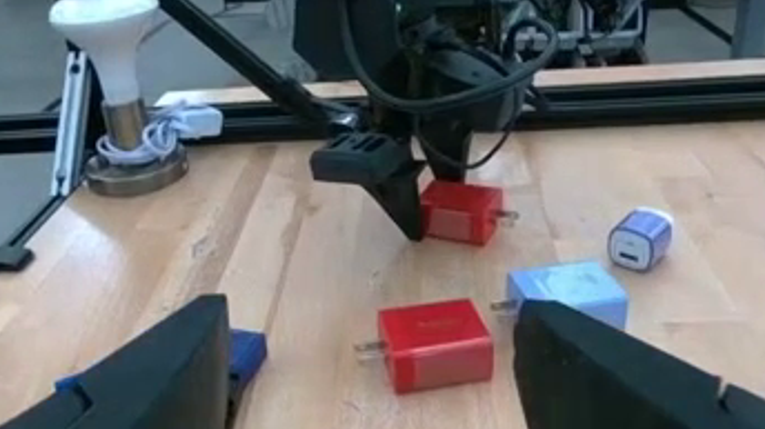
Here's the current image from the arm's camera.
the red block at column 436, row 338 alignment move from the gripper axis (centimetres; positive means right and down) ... (6.2, 15.1)
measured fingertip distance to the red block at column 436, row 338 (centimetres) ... 29.2
